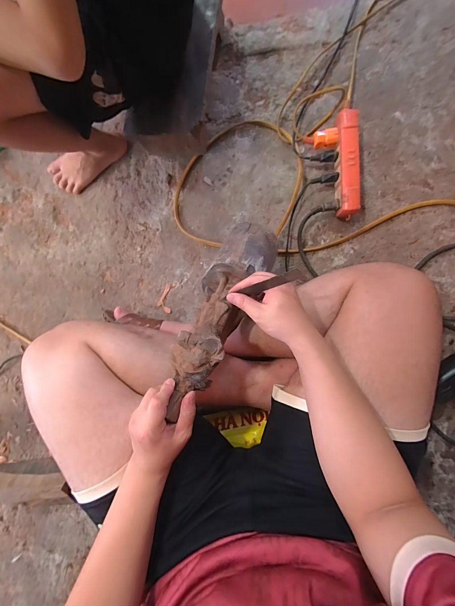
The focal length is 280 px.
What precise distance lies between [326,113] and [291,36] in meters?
0.18

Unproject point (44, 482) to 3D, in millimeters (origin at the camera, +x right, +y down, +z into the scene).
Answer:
(-412, 404, 633)

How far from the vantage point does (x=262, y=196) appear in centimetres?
59.8

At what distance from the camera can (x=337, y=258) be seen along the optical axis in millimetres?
581

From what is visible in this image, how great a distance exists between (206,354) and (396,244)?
44.9 cm

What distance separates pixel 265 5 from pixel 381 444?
931 millimetres

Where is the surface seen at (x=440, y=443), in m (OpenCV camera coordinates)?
(0.424, 0.279, 0.552)

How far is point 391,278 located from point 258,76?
51.6 centimetres

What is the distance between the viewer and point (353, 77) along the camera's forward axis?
0.54m

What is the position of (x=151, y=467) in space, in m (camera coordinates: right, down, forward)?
(-0.099, 0.215, 0.366)

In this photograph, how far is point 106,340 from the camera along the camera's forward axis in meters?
0.45

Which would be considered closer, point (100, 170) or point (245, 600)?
point (245, 600)

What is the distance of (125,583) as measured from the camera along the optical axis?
330 mm

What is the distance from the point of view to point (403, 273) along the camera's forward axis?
1.368 ft

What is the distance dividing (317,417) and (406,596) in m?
0.16

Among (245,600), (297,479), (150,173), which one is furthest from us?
(150,173)

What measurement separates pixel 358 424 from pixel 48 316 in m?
0.71

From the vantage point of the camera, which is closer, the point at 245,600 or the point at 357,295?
the point at 245,600

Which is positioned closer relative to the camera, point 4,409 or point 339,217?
point 339,217

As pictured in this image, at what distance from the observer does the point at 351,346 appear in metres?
0.40

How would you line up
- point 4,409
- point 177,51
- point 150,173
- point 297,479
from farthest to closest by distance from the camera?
point 4,409, point 150,173, point 177,51, point 297,479

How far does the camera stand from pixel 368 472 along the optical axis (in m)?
0.32

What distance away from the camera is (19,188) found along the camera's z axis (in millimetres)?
694
